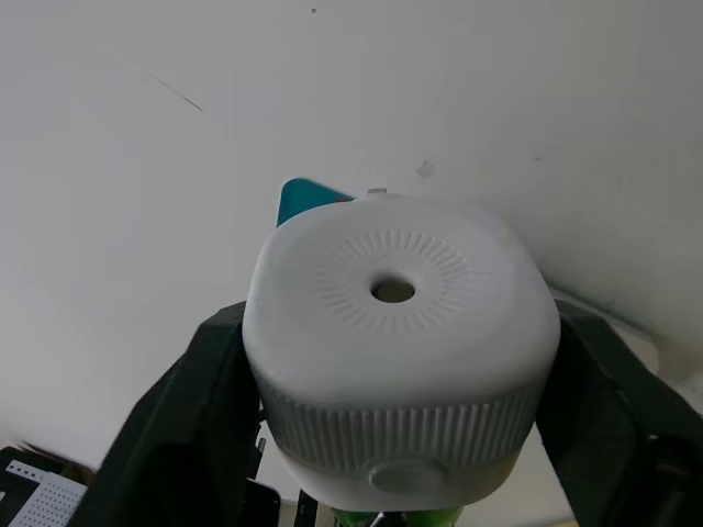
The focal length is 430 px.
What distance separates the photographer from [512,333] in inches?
2.67

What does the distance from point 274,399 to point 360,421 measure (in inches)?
0.55

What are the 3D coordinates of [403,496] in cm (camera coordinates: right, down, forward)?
(0.9, 4.3, 7.8)

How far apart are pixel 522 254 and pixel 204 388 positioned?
0.062 m

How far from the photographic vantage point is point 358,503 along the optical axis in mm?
80

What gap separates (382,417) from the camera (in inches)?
2.56

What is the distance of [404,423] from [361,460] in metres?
0.012

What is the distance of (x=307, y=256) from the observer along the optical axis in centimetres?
8.3

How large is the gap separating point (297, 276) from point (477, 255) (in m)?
0.034

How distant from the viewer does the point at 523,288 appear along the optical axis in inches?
2.94

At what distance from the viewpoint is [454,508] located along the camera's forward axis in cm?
8.4

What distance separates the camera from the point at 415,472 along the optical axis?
7.2cm

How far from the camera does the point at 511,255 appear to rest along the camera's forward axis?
8.1 centimetres

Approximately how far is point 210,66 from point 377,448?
0.241m

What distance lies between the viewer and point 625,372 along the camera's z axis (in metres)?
0.065

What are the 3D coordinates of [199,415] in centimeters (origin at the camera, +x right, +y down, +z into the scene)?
(-2.1, 2.1, 5.9)

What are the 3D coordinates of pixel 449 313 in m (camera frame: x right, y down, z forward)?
(0.016, 0.009, 0.071)
